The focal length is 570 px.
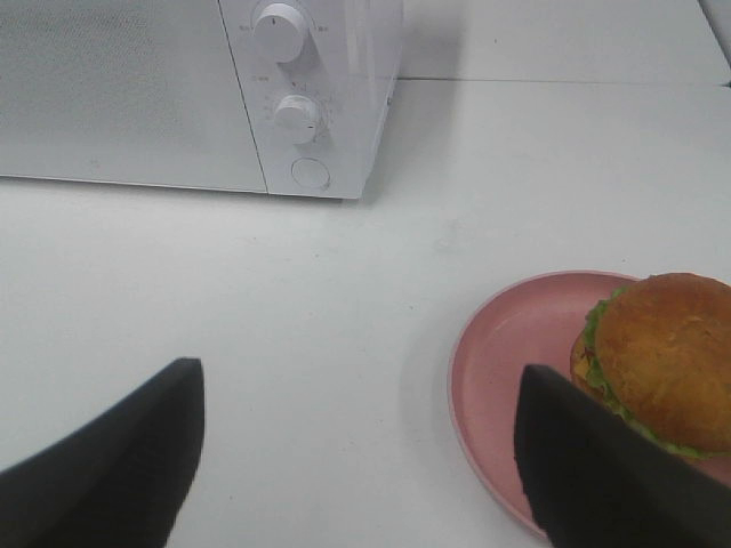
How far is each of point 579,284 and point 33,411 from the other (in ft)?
1.364

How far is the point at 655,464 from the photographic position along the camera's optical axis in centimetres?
8.3

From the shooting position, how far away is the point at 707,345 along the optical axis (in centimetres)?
29.8

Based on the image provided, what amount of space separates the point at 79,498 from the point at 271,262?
442mm

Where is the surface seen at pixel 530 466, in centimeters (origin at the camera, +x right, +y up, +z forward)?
(3.2, -4.2, 11.3)

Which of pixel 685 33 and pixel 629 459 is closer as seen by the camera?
pixel 629 459

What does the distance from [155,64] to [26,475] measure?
0.451 metres

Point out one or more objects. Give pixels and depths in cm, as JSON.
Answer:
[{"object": "round pink plate", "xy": [504, 343], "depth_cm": 42.1}, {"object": "tall burger", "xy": [663, 360], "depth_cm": 30.6}]

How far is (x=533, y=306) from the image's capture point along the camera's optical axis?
438mm

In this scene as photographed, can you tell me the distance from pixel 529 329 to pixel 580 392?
0.333 metres

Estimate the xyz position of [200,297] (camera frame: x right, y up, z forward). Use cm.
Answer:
(-13.9, -3.6, 48.0)

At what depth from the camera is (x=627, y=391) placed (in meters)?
0.316

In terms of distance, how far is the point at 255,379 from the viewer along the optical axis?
42.0 cm

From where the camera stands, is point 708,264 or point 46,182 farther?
point 46,182

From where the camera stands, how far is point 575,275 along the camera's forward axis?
17.09 inches

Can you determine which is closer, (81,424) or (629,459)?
(629,459)

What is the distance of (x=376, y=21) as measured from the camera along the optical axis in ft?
1.715

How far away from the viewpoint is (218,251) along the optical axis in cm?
51.5
